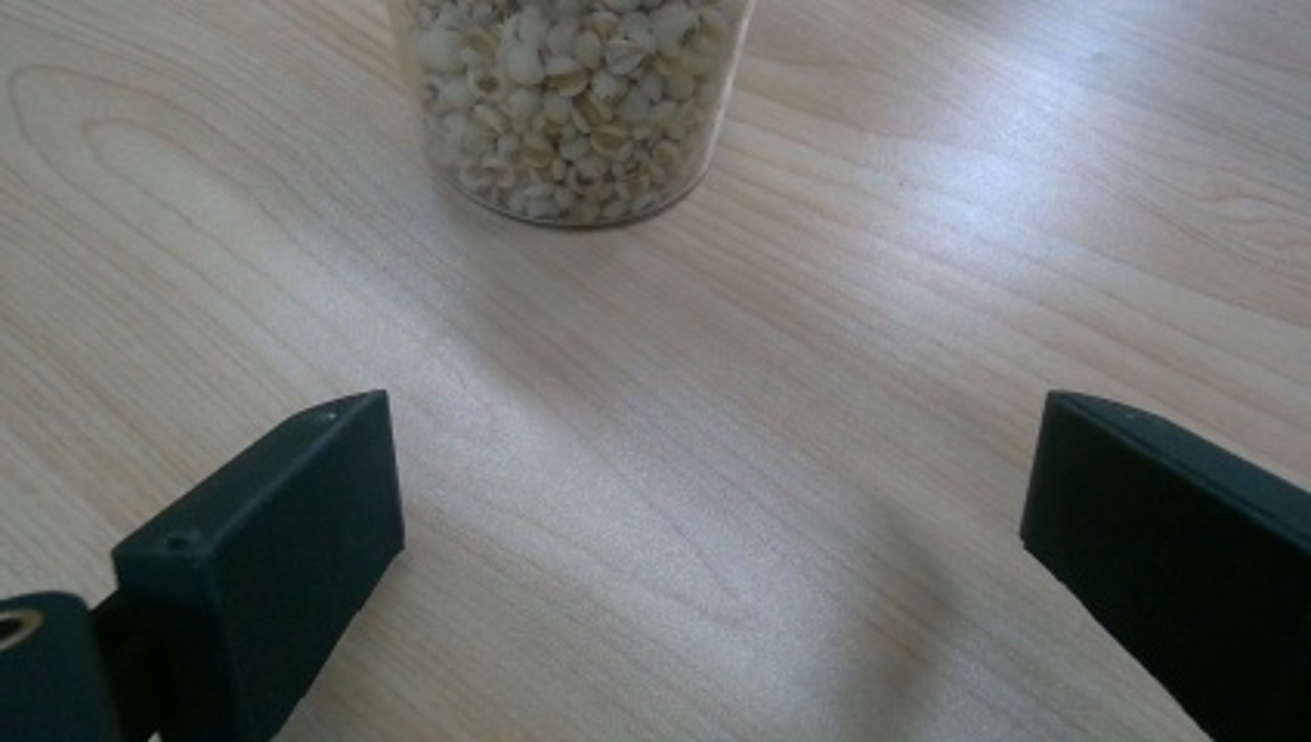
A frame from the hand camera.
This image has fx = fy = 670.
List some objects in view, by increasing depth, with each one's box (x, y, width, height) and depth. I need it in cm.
small white shell: [544, 19, 34, 37], 10.2 cm
small white shell: [572, 31, 31, 40], 10.3 cm
small white shell: [603, 40, 46, 37], 10.6 cm
small white shell: [504, 43, 43, 44], 10.6 cm
small white shell: [547, 56, 44, 40], 10.7 cm
small white shell: [591, 71, 37, 31], 11.0 cm
small white shell: [414, 28, 50, 46], 11.0 cm
small white shell: [467, 68, 40, 31], 11.0 cm
small white shell: [504, 87, 37, 34], 11.2 cm
small white shell: [544, 93, 28, 31], 11.2 cm
clear plastic jar: [390, 0, 364, 226], 11.3 cm
small white shell: [618, 87, 34, 37], 11.5 cm
small white shell: [665, 71, 31, 31], 11.5 cm
small white shell: [439, 77, 37, 34], 11.5 cm
small white shell: [591, 124, 37, 34], 11.9 cm

